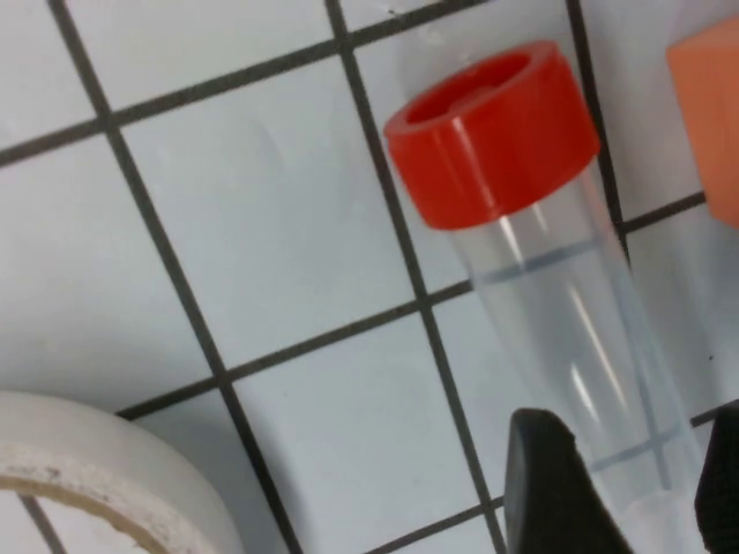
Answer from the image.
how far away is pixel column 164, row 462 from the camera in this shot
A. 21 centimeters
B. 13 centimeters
B. 13 centimeters
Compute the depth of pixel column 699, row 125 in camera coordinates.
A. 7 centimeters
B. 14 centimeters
B. 14 centimeters
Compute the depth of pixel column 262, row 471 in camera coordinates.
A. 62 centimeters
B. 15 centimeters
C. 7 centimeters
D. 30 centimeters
B. 15 centimeters
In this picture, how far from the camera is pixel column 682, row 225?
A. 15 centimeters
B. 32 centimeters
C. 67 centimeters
A. 15 centimeters
